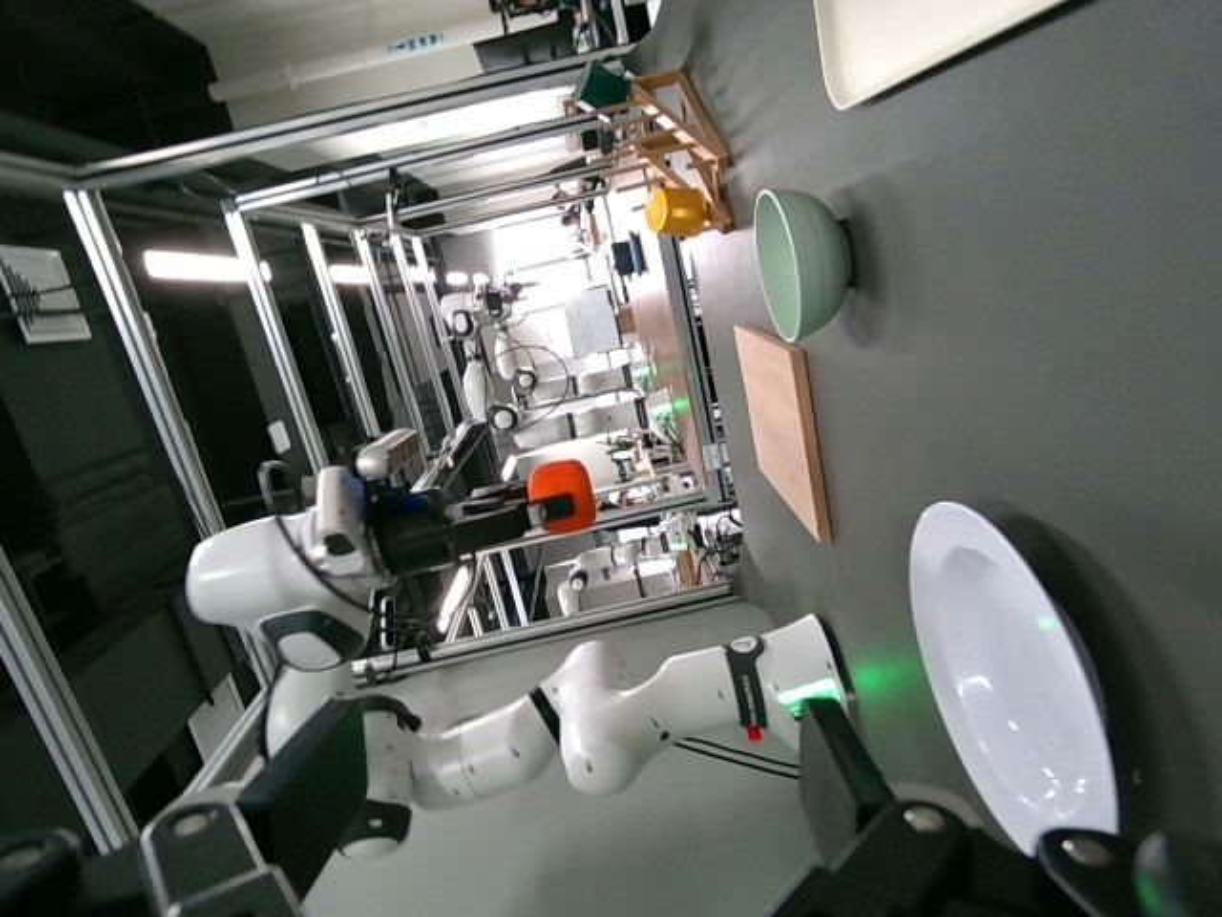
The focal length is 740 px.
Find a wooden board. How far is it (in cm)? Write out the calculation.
Position in the image: (783, 457)
Edges: (767, 333), (802, 523)
Size in pixels = sqrt((802 - 767)**2 + (523 - 333)**2) = 193 px
Actual size ~ 25.1 cm
Distance = focal length * actual size / size in pixels = 740 * 25.1 / 193 = 96.2 cm
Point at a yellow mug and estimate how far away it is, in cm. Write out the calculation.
Position in the image: (673, 209)
Edges: (646, 211), (705, 211)
Size in pixels = 705 - 646 = 59 px
Actual size ~ 8.8 cm
Distance = focal length * actual size / size in pixels = 740 * 8.8 / 59 = 110.4 cm
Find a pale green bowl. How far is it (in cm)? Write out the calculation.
Position in the image: (802, 260)
Edges: (794, 191), (814, 331)
Size in pixels = sqrt((814 - 794)**2 + (331 - 191)**2) = 141 px
Actual size ~ 11.6 cm
Distance = focal length * actual size / size in pixels = 740 * 11.6 / 141 = 60.9 cm
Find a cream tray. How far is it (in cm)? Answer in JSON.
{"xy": [917, 42], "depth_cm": 42.3}
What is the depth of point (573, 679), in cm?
106.7
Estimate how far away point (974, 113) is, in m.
0.39
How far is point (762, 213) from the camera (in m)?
0.67
